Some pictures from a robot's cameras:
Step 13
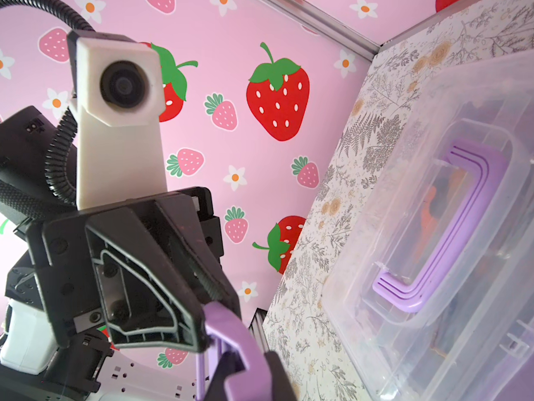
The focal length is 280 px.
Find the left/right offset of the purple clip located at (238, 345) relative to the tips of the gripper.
left 0.1 inches
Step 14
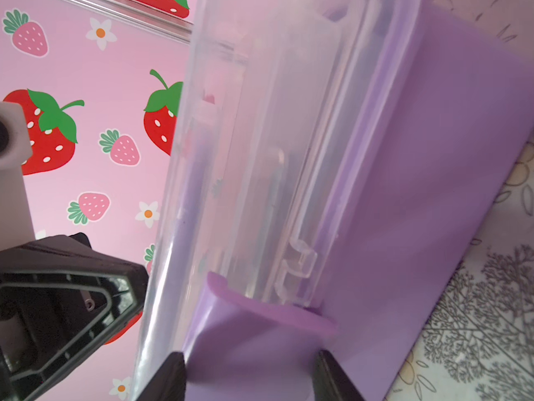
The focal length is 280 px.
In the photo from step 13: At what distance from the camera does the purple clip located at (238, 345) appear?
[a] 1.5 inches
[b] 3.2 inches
[b] 3.2 inches
